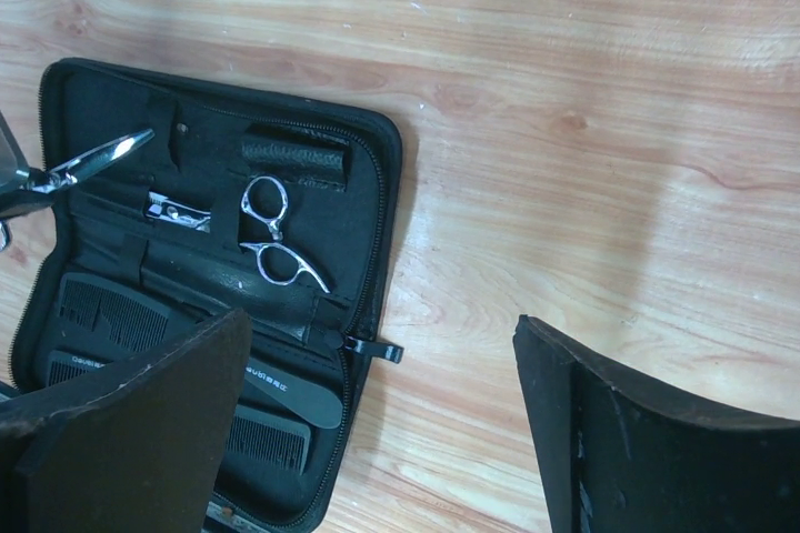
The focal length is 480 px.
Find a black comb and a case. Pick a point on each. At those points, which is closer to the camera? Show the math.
Black comb: at (268, 438), depth ≈ 24.3 cm
Case: at (140, 274), depth ≈ 27.9 cm
Compare the depths: 24.3 < 27.9
Closer: black comb
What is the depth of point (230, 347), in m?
0.133
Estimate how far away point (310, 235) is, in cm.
23.2
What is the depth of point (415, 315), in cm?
23.0
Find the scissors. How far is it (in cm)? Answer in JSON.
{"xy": [271, 221], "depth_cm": 23.2}
